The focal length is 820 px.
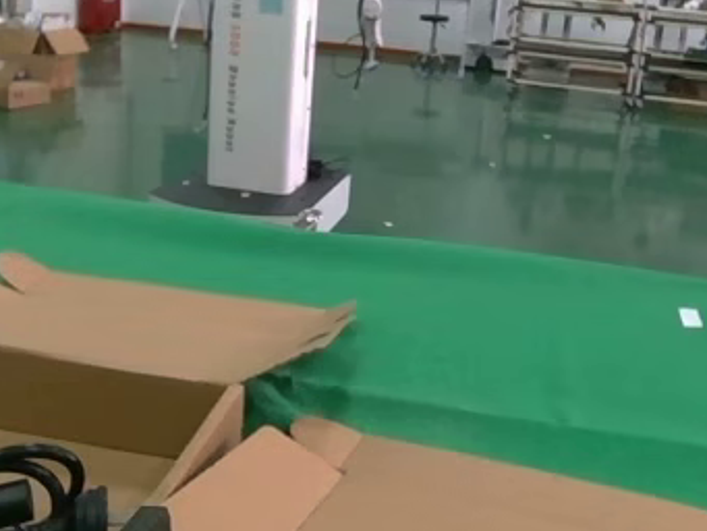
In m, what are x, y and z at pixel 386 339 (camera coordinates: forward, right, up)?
(0.629, 0.026, -0.055)

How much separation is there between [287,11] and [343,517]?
2244 mm

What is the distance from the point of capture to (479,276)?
75.7cm

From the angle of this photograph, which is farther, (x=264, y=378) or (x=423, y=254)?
(x=423, y=254)

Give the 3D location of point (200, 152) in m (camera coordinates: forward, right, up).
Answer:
(4.130, -0.773, 0.577)

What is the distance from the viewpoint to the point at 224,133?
2619 millimetres

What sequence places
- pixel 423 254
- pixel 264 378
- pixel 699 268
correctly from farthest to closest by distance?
pixel 699 268 → pixel 423 254 → pixel 264 378

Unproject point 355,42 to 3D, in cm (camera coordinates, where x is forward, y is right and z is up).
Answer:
(620.9, 1.8, 173.5)

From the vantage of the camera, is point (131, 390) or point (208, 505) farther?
point (131, 390)

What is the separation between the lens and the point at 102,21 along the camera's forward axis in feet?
22.451

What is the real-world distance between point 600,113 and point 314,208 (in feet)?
11.711

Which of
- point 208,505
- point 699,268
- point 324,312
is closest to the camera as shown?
point 208,505

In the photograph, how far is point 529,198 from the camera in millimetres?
3768

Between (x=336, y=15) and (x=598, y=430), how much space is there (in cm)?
599.7

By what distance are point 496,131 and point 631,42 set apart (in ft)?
5.636

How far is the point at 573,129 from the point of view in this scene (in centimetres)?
505.2

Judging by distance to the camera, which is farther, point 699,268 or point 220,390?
point 699,268

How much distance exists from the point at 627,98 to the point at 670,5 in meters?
0.740

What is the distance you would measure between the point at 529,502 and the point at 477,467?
40mm

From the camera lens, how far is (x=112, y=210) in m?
0.872

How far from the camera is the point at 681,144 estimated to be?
490.3 centimetres

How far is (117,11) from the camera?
691.8 cm

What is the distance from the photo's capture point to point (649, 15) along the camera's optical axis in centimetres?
556.9
